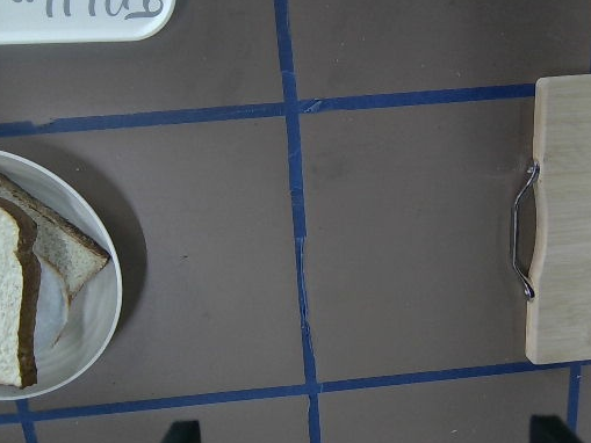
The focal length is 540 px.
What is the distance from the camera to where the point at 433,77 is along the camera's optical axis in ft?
1.323

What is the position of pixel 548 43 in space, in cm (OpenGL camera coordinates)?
(19.0, 13.4, -39.9)

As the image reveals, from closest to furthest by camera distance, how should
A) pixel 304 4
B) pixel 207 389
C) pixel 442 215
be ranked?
pixel 304 4
pixel 442 215
pixel 207 389

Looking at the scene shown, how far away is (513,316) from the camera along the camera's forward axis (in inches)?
17.73

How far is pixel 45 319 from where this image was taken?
1.367 ft

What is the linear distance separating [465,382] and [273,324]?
0.581 feet

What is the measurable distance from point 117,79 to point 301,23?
13.8cm

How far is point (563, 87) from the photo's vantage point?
0.393 metres

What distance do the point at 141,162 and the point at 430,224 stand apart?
23.0cm

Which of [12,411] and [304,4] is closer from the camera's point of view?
[304,4]

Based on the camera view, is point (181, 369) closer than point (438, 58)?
No

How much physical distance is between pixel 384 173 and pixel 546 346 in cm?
20.2

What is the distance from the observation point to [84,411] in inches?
18.21

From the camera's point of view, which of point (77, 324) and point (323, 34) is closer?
point (323, 34)

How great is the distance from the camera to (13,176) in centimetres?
40.7

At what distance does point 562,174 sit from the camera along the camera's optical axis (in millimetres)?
406

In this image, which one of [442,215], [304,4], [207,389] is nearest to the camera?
[304,4]

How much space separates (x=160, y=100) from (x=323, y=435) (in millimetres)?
313

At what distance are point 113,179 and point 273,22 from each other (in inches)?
6.56

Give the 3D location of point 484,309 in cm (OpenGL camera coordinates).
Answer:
(16.0, -7.4, -44.8)

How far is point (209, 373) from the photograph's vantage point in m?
0.457

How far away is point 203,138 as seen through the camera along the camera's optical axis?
0.411 m

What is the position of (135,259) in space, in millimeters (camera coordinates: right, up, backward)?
(-126, -30, -433)
